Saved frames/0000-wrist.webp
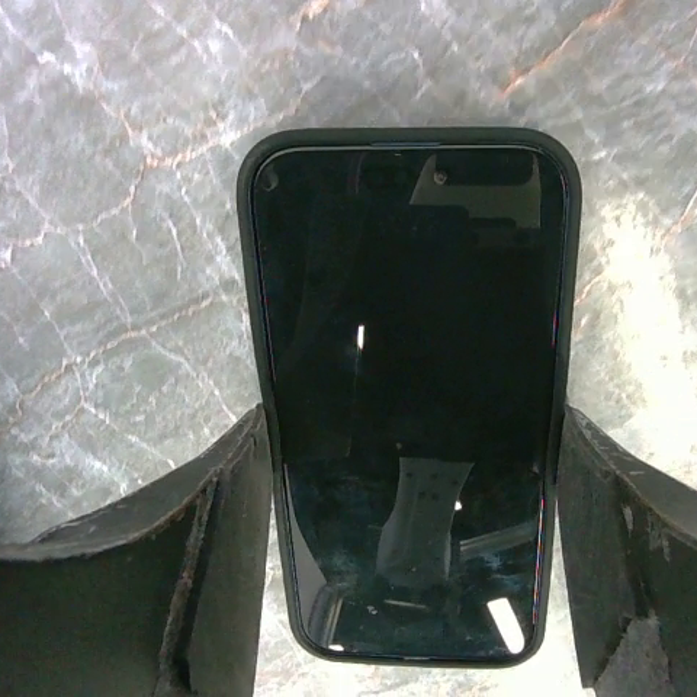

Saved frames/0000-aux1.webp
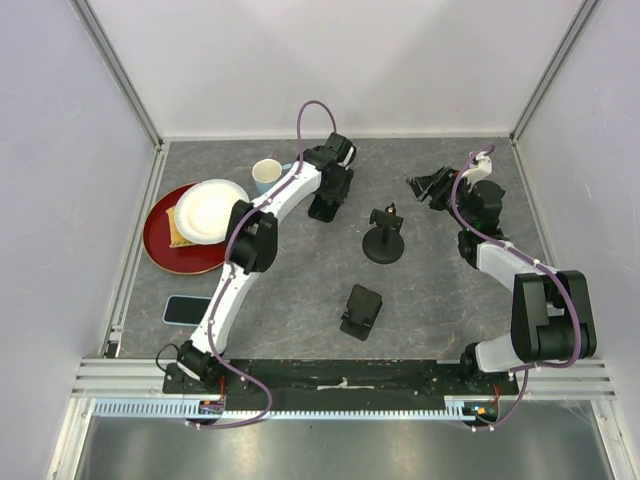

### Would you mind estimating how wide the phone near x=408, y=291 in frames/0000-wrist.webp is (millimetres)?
74 mm

